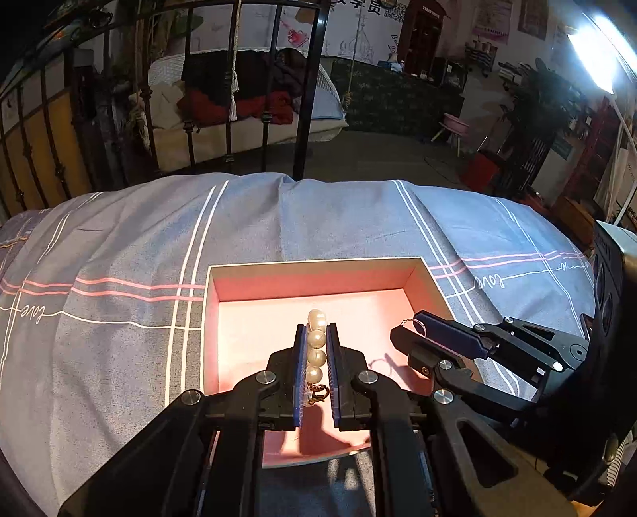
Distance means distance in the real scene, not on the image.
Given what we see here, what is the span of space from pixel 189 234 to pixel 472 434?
0.975ft

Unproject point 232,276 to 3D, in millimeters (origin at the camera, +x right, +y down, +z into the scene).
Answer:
(-71, 7, 194)

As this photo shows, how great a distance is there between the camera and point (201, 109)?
0.878m

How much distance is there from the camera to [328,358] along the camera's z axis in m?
0.095

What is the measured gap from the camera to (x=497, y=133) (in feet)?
6.196

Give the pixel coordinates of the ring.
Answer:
(412, 323)

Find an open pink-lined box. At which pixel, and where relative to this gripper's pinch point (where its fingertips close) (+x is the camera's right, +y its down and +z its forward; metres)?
(310, 274), offset (-0.006, -0.029, 0.081)

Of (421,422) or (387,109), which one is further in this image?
(387,109)

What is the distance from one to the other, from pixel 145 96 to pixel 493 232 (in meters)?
0.841

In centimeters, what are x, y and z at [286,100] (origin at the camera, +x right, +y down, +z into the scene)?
(-16.6, -88.3, 106.1)

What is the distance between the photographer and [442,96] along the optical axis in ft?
6.676

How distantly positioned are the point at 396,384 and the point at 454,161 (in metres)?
2.728

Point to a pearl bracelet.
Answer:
(316, 346)

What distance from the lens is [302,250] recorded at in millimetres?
272

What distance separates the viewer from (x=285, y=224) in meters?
0.289

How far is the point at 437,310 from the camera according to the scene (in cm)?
20.2

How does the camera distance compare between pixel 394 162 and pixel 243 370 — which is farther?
pixel 394 162

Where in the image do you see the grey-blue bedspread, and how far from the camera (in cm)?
(119,259), 19.9 cm

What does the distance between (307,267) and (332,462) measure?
0.518ft

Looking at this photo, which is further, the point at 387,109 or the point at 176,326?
the point at 387,109

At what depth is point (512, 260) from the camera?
31.6cm
